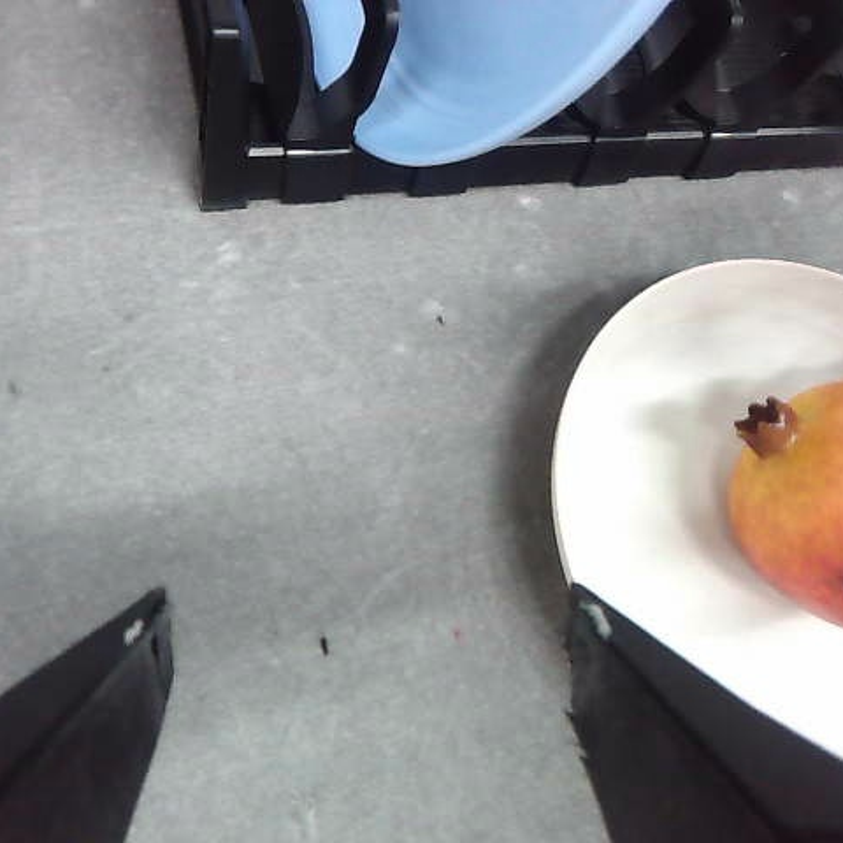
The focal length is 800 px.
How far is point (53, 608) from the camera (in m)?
0.233
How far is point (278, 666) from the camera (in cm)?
24.2
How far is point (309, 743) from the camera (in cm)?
23.6
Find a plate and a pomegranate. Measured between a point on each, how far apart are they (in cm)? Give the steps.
Plate: pixel (629, 441), depth ≈ 29.0 cm
Pomegranate: pixel (831, 510), depth ≈ 22.4 cm
Offset across the image ≈ 3.9 cm
Depth offset = 29.0 − 22.4 = 6.6 cm
Straight-line distance = √(offset across the image² + depth offset²) = √(3.9² + 6.6²) = 7.7 cm
